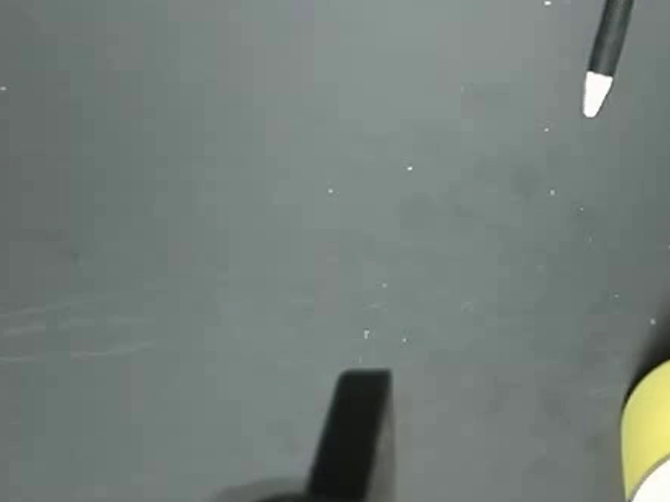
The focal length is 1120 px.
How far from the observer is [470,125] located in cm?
49.5

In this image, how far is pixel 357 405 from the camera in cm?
14.5

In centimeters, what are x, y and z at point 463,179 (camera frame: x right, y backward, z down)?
(5.9, -50.7, -3.3)

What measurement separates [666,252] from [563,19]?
11.9 cm

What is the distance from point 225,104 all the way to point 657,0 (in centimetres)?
19.4

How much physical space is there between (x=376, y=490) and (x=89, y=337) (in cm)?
46.3

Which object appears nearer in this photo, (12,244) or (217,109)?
(217,109)

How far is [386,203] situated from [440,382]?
9.8 cm

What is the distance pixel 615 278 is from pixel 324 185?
5.61 inches

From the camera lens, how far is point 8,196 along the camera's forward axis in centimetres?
54.9

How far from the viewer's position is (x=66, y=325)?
575 millimetres

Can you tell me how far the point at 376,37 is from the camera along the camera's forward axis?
486 mm

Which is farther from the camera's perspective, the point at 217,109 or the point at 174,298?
the point at 174,298

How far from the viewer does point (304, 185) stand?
52.1 centimetres

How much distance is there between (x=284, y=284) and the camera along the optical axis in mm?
545

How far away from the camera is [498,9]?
1.548ft

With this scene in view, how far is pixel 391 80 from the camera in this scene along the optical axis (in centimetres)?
49.3

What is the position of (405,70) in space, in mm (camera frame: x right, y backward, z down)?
(31, -490, -78)

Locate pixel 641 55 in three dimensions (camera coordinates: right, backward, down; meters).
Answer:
(0.131, -0.468, -0.084)
